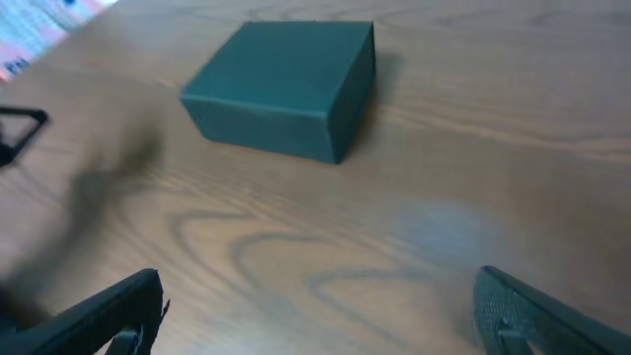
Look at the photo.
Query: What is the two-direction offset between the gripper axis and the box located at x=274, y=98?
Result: 4.4 centimetres left, 0.2 centimetres up
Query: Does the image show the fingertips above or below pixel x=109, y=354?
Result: above
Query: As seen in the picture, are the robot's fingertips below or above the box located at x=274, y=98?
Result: below
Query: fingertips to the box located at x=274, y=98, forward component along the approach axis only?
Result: around 28.9 centimetres
